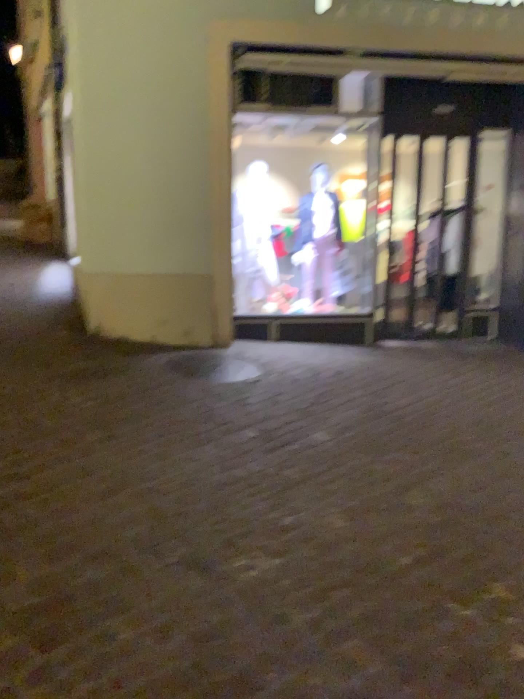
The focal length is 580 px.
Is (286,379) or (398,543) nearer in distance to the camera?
(398,543)

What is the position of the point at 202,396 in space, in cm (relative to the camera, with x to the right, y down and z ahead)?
(-39, 35, 382)

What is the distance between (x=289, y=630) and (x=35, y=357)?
3087mm

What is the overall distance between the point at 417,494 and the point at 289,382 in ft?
5.41

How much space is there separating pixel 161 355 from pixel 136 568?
2779 millimetres

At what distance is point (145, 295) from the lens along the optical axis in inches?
193

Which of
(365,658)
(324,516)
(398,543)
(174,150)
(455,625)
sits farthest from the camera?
(174,150)

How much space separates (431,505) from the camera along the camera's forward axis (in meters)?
2.62

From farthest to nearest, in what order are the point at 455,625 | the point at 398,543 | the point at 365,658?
the point at 398,543 → the point at 455,625 → the point at 365,658

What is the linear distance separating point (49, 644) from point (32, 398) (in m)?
2.01

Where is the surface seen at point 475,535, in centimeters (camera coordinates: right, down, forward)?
(88, 80, 241)

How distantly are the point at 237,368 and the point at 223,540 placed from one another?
232 centimetres

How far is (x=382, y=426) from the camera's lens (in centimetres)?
349

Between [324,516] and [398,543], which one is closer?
[398,543]

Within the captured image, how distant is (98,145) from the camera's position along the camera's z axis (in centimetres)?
472

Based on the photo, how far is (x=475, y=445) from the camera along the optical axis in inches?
130

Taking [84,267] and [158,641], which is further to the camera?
[84,267]

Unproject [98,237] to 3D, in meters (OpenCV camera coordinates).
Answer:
(-1.34, -0.86, 4.81)

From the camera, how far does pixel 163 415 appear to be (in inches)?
135

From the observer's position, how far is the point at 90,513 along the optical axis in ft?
7.72

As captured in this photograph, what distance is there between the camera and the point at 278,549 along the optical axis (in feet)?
7.30

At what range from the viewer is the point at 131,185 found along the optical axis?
478cm

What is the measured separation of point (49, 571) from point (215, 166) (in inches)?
142
